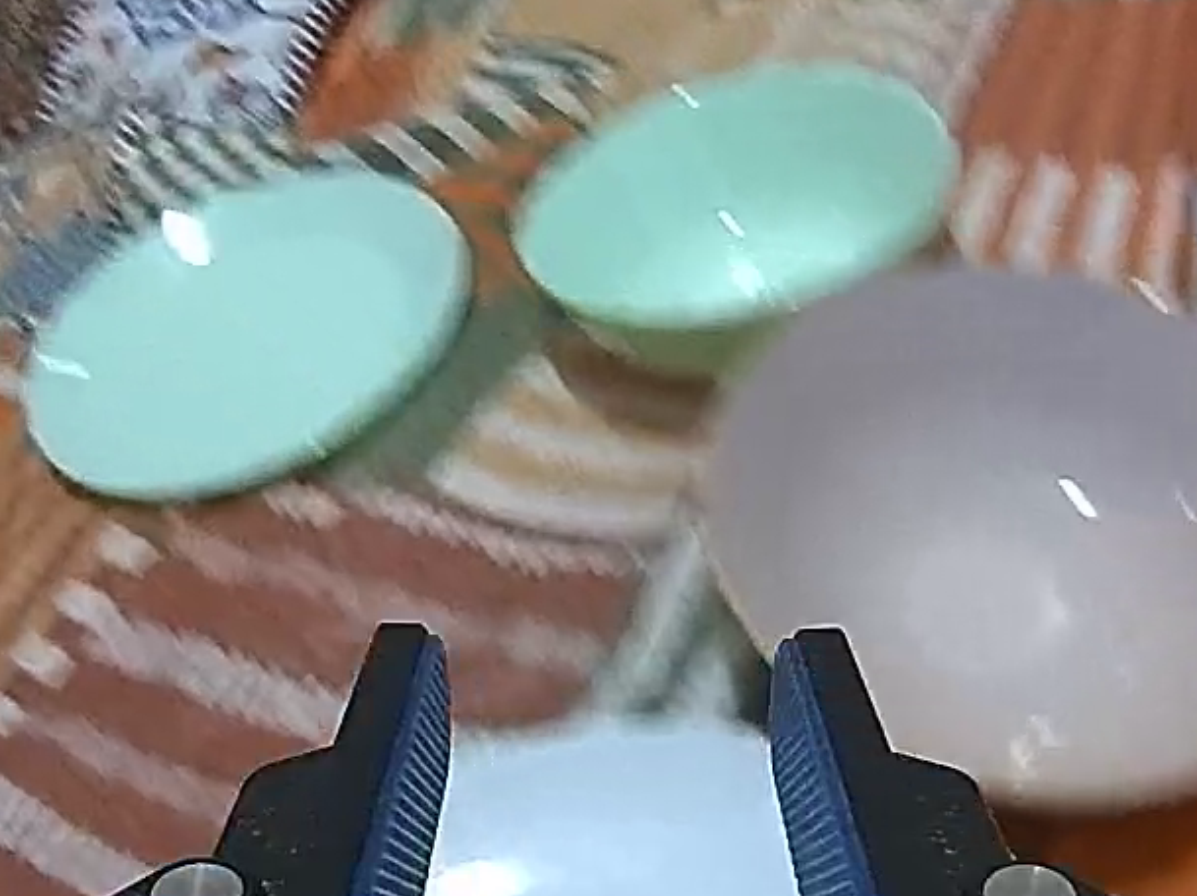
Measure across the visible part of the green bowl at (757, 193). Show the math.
Actual span ~ 14.2 cm
Edge pixels: (565, 309), (917, 93)
Apparent span = sqrt((917 - 565)**2 + (309 - 93)**2) = 413 px
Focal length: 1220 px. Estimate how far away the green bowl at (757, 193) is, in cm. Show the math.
Depth = focal length * actual span / apparent span = 1220 * 14.2 / 413 = 41.9 cm
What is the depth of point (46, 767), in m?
0.326
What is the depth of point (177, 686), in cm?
33.9
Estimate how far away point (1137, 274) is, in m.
0.367
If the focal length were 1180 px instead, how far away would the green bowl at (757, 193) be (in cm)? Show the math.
Depth = focal length * actual span / apparent span = 1180 * 14.2 / 413 = 40.6 cm
